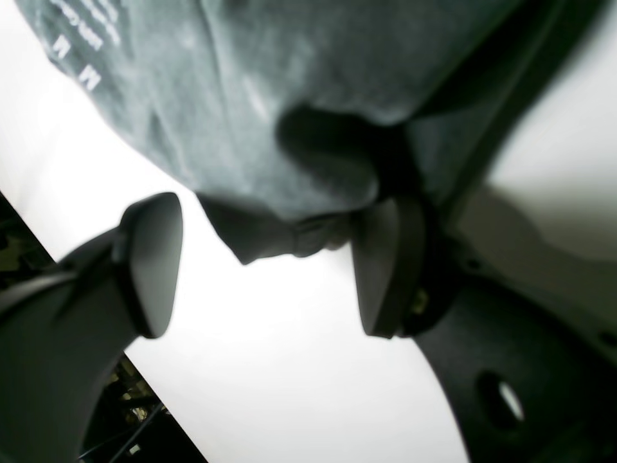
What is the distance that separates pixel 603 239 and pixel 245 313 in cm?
16.7

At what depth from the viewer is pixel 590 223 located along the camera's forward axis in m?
0.086

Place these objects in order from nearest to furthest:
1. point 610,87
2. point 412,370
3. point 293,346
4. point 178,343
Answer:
1. point 610,87
2. point 412,370
3. point 293,346
4. point 178,343

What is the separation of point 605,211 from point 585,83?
0.028 meters

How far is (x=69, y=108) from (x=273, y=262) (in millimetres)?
198

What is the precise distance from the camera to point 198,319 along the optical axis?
0.261m

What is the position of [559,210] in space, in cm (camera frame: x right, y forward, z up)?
(5.9, 8.8, 0.5)

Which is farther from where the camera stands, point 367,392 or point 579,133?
point 367,392

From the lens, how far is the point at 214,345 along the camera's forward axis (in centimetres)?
26.5

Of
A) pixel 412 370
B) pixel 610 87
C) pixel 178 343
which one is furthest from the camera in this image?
pixel 178 343

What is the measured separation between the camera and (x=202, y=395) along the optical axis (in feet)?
1.176

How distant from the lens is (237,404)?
0.293 metres

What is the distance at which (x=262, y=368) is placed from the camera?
0.226 m

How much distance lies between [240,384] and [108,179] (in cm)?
18.6

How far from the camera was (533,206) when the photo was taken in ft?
0.301

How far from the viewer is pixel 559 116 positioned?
8.0 cm

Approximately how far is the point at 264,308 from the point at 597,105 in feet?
0.512

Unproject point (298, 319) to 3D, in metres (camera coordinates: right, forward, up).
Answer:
(-0.005, 0.173, -0.044)

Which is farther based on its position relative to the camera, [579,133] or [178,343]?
[178,343]

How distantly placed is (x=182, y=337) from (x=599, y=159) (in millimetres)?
315

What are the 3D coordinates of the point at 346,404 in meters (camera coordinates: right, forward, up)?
(0.019, 0.180, -0.089)

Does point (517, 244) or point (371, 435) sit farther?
point (371, 435)

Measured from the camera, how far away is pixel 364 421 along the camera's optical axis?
0.575ft
